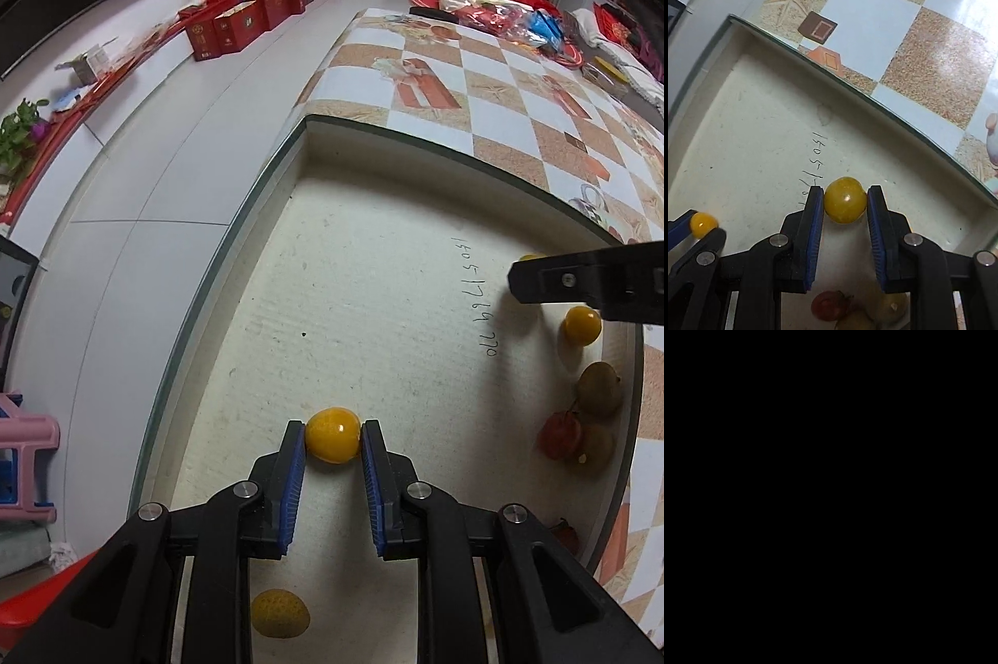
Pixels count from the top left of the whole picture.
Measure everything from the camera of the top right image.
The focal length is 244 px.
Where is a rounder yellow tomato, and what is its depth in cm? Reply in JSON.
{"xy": [845, 200], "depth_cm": 11.7}
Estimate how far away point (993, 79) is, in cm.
13.1
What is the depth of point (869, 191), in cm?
11.6
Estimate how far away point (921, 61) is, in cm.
14.5
